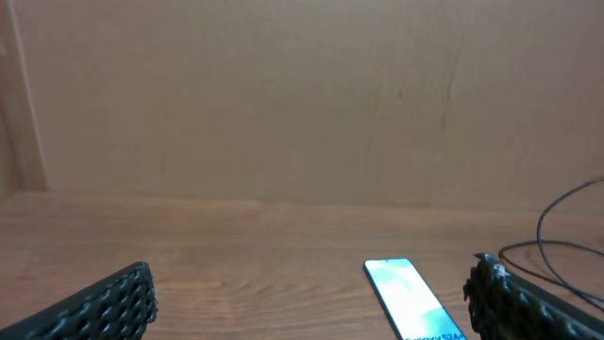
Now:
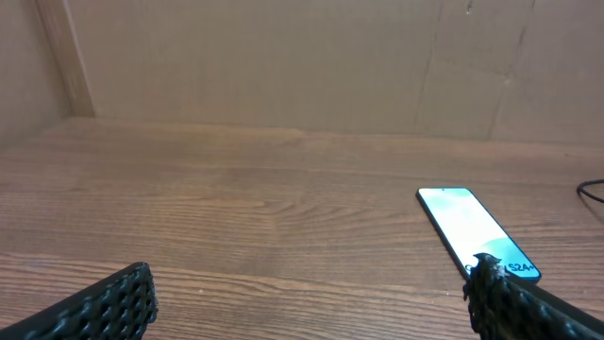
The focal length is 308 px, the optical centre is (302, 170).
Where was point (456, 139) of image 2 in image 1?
[399, 207]
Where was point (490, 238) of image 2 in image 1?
[426, 309]
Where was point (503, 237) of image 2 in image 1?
[437, 307]
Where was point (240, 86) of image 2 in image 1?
[199, 162]
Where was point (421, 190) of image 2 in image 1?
[367, 262]
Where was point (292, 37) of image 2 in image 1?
[249, 120]
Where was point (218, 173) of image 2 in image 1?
[176, 251]
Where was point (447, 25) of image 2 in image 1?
[383, 112]
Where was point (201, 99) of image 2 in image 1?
[161, 174]
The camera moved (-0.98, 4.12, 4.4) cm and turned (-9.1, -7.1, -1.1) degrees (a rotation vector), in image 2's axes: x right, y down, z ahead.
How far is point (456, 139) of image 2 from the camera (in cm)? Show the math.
In image 1: (399, 207)
Lens distortion: small
Without the rotation = (399, 207) rotated by (9.1, 7.1, 1.1) degrees = (442, 161)
Disparity in y = 161 - 139 = 22 px
Pixels from centre = 161 - 170 = -9 px
Depth = (focal length * move down - pixels from centre * move ahead) / disparity = (308 * 4.12 - (-9) * 4.4) / 22 = (1268.96 - (-39.6)) / 22 = 1308.56 / 22 = 59.5 cm
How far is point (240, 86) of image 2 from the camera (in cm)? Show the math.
In image 1: (199, 162)
Lens distortion: small
Without the rotation = (199, 162) rotated by (9.1, 7.1, 1.1) degrees = (239, 112)
Disparity in y = 112 - 86 = 26 px
Pixels from centre = 112 - 170 = -58 px
Depth = (focal length * move down - pixels from centre * move ahead) / disparity = (308 * 4.12 - (-58) * 4.4) / 26 = (1268.96 - (-255.2)) / 26 = 1524.16 / 26 = 58.6 cm
